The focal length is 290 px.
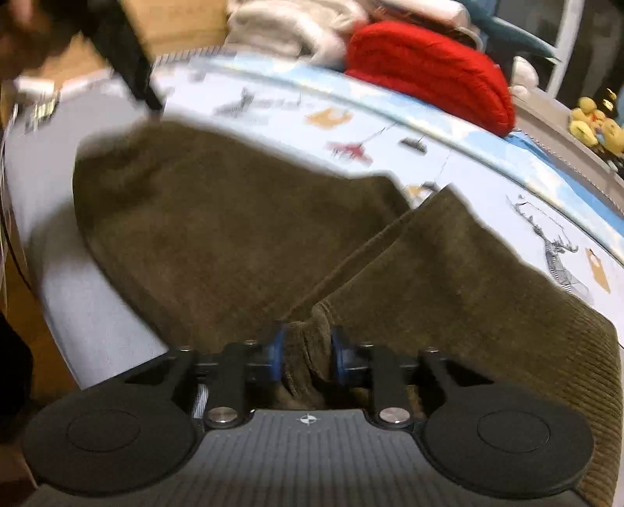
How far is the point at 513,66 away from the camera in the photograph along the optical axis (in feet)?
2.17

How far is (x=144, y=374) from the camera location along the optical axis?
2.78 inches

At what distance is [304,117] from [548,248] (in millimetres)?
487

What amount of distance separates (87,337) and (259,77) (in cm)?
78.6

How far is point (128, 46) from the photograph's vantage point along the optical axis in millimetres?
133

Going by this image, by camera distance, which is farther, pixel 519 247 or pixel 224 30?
pixel 224 30

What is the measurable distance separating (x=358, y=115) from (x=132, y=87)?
1.669 feet

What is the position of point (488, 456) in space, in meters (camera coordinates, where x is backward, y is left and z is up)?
(-0.039, -0.034, -0.037)

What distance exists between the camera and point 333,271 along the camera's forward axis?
0.22 meters

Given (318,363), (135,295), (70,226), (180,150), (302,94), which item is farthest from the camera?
(302,94)

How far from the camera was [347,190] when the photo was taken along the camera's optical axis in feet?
0.92

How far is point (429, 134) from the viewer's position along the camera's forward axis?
1.869ft

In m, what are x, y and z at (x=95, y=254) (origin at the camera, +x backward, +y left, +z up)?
(-0.202, 0.184, 0.006)

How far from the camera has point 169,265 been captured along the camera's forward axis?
0.661ft

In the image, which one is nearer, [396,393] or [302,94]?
[396,393]

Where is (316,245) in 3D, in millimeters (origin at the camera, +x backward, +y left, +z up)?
(-240, -6, 14)

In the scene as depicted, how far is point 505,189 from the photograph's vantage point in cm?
46.4

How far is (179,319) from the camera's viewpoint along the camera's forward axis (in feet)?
0.58

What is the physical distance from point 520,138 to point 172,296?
1.10 metres

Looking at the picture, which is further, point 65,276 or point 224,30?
point 224,30

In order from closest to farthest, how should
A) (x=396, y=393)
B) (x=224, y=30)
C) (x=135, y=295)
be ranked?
(x=396, y=393)
(x=135, y=295)
(x=224, y=30)

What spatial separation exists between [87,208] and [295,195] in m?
0.21

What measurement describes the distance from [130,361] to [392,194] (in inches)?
10.80
